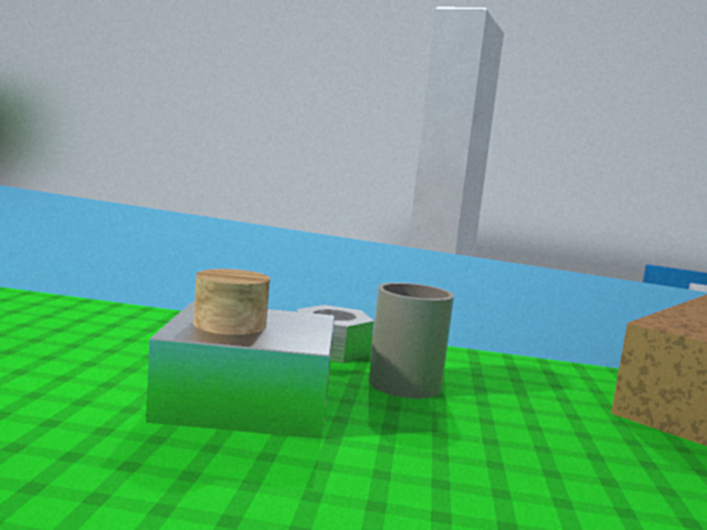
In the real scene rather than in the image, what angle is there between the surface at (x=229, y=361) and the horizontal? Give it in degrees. 90°
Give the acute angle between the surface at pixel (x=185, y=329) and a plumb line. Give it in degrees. 90°
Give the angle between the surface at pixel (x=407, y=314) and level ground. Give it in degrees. 90°
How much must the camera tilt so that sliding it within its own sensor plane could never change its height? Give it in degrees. 80°
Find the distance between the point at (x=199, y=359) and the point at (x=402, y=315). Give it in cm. 9.6 cm
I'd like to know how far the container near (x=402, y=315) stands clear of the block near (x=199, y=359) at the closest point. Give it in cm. 2.0 cm
